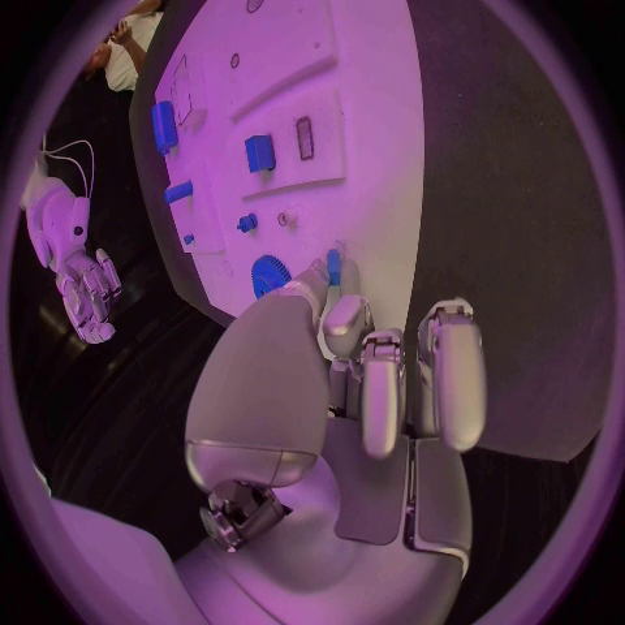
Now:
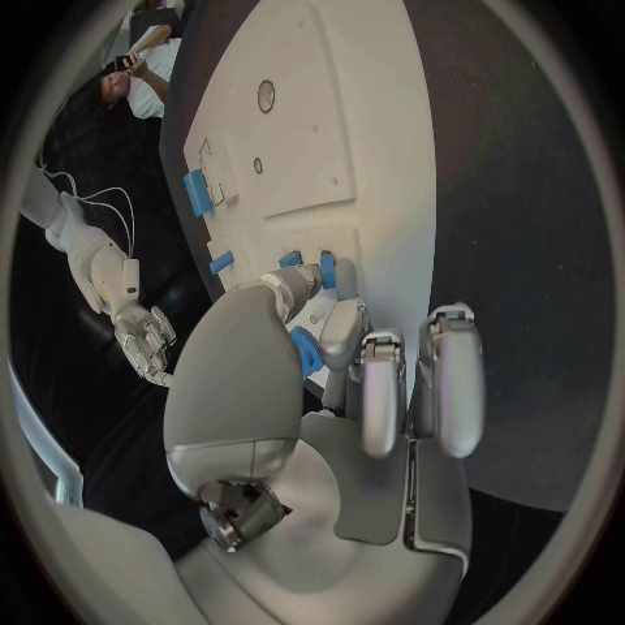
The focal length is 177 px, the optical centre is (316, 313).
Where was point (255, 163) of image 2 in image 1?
[233, 59]
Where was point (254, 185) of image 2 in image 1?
[227, 85]
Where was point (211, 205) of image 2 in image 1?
[176, 135]
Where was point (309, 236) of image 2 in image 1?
[283, 116]
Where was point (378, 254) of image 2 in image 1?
[364, 116]
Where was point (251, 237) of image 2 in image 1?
[215, 153]
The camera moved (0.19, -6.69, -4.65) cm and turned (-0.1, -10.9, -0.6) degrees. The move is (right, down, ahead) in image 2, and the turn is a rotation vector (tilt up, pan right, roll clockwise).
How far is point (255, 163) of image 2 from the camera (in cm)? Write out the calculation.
Match in image 1: (233, 59)
Lens distortion: too large to triangulate
Estimated depth ≈ 14.2 cm
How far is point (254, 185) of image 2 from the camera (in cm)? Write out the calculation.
Match in image 1: (227, 85)
Lens distortion: too large to triangulate
Estimated depth ≈ 15.8 cm
